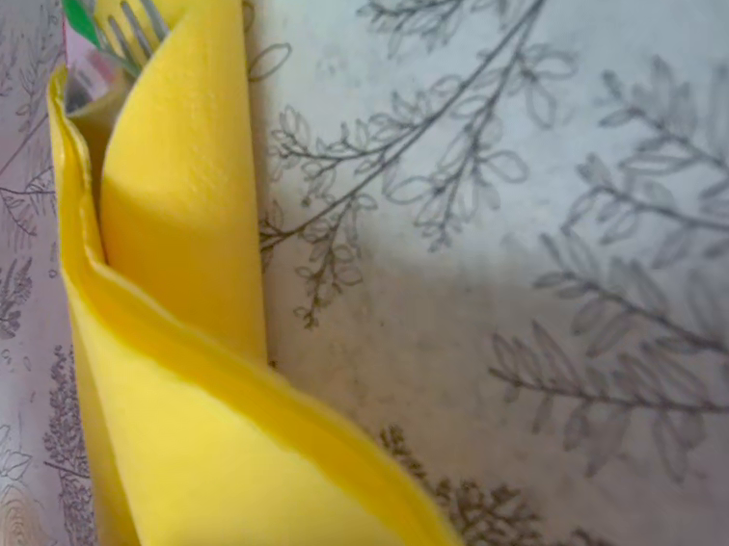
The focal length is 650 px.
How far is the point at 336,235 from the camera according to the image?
0.346 ft

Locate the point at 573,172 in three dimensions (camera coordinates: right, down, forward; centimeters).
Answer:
(2.3, -1.1, 8.4)

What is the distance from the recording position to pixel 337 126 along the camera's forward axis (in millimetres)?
106

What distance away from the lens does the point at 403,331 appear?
9.7 cm

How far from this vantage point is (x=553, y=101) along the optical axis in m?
0.086

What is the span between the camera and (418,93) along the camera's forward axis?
0.098 meters

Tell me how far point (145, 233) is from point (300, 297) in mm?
30

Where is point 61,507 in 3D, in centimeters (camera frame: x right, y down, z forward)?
(-8.2, 6.0, 15.9)

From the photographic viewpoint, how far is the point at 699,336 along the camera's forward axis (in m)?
0.075

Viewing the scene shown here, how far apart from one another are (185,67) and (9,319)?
0.116 metres

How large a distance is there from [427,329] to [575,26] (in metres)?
0.039

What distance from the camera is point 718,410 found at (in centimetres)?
7.4

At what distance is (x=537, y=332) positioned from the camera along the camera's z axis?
0.280 feet

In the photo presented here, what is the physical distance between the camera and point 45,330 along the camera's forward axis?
167mm

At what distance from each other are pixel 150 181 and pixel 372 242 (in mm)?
41

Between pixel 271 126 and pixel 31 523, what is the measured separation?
0.442 ft

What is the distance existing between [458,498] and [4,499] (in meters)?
0.161

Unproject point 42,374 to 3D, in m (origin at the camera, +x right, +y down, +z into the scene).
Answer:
(-0.091, 0.027, 0.168)
